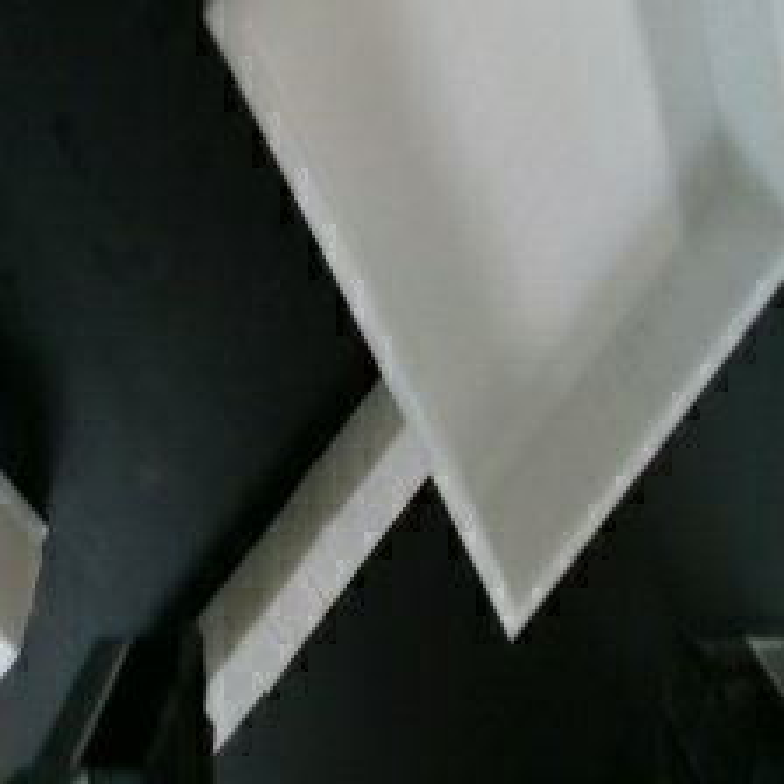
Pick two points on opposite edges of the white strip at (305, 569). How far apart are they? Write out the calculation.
Actual size: about 4.0 cm
Edge pixels: (262, 538), (338, 594)
Apparent size = sqrt((338 - 262)^2 + (594 - 538)^2) = 94 px
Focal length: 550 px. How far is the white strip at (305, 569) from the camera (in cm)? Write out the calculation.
Depth = focal length * actual size / apparent size = 550 * 4.0 / 94 = 23.4 cm
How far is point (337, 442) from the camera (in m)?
0.26
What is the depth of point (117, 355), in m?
0.22
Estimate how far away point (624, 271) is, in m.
0.16
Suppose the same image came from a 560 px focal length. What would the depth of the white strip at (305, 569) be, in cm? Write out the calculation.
Depth = focal length * actual size / apparent size = 560 * 4.0 / 94 = 23.8 cm
